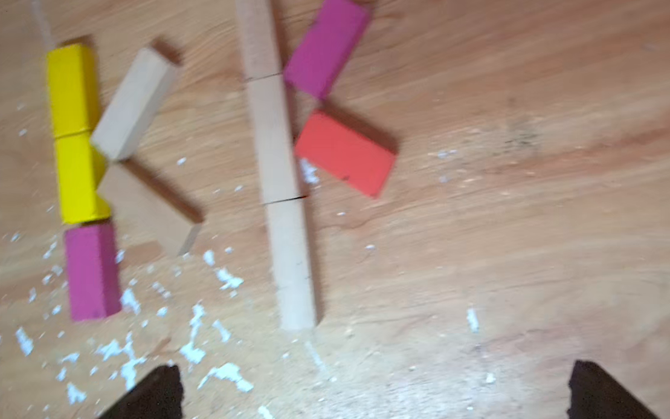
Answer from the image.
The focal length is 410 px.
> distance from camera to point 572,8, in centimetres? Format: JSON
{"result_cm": 22}
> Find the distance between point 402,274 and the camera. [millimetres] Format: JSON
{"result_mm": 264}
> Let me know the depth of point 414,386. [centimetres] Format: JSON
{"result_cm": 27}
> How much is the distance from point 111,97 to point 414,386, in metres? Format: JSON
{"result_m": 0.29}
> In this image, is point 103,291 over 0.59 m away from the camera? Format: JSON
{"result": false}
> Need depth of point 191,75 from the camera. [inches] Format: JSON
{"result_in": 12}
